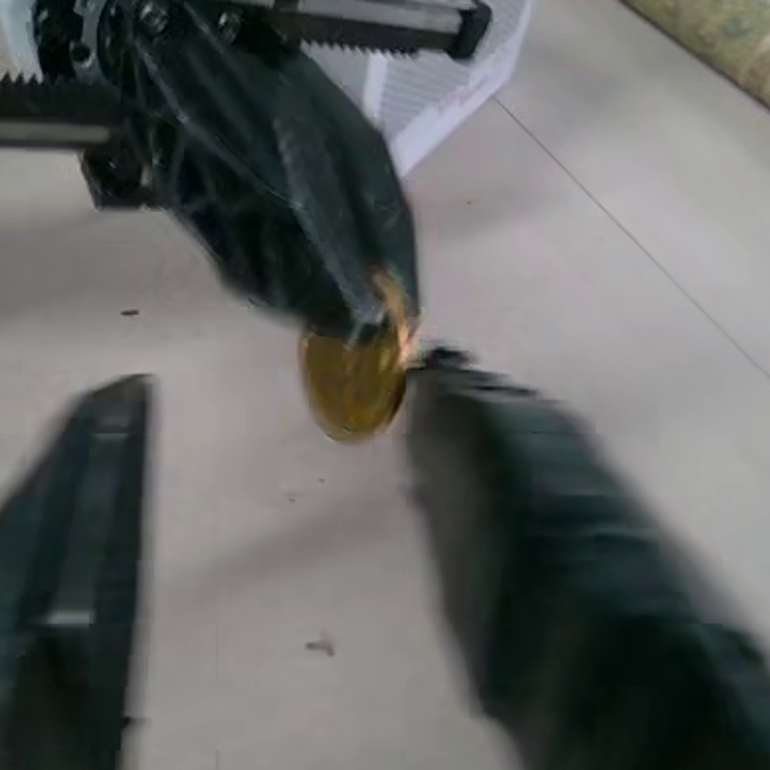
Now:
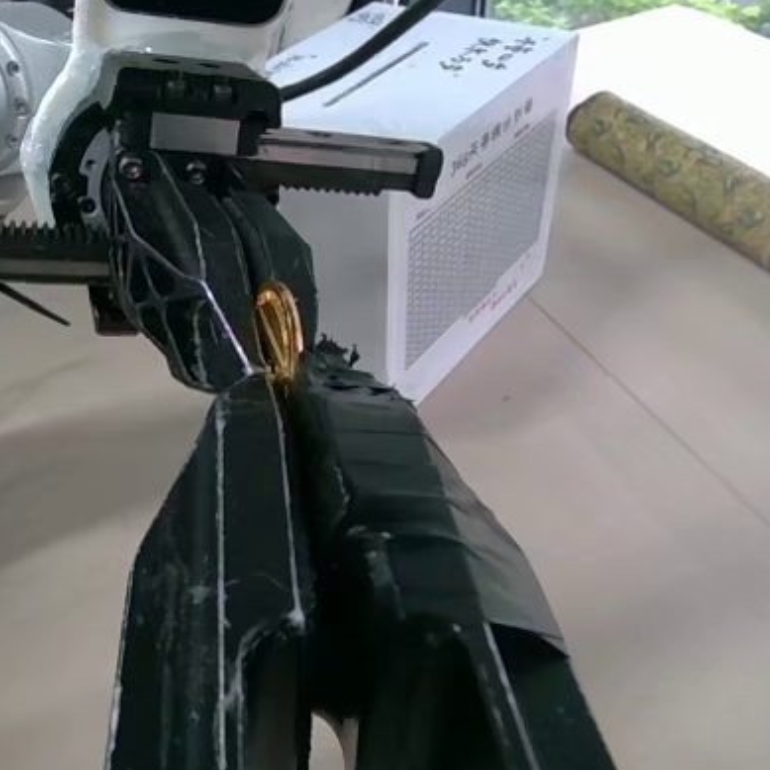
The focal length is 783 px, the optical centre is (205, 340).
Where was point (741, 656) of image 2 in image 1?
[696, 464]
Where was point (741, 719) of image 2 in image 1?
[693, 523]
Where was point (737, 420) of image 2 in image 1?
[703, 236]
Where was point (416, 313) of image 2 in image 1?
[392, 87]
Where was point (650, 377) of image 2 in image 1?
[618, 188]
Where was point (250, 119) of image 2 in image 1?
moved
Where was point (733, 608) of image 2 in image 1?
[691, 418]
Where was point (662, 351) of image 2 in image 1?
[631, 162]
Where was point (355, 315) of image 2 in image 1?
hidden
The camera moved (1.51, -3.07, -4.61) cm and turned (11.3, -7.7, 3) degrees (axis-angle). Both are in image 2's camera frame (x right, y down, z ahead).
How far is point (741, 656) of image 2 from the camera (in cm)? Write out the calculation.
Same point in image 1: (696, 464)
Lens distortion: too large to triangulate
Depth ≈ 27.5 cm
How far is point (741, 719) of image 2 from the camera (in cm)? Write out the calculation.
Same point in image 1: (693, 523)
Lens distortion: too large to triangulate
Depth ≈ 26.0 cm
